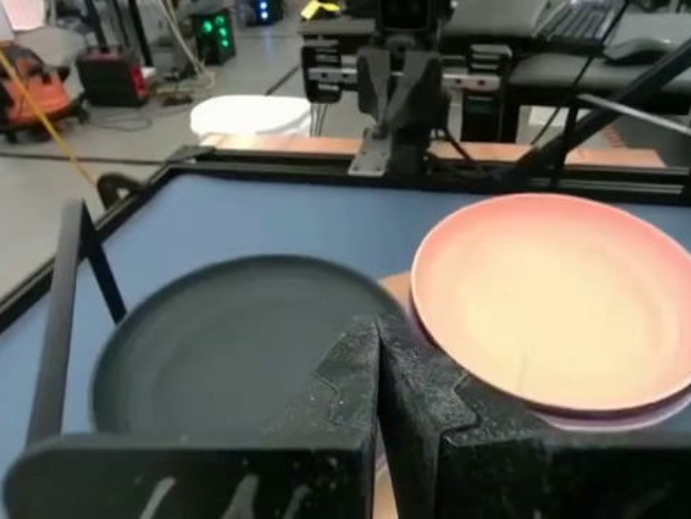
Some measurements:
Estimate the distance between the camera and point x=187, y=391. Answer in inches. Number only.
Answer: 11.4
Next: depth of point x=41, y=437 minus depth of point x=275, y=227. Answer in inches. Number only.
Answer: -17.7
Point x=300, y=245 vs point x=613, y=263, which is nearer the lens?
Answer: point x=613, y=263
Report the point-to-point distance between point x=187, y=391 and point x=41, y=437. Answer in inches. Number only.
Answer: 5.7
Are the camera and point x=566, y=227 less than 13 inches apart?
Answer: No.
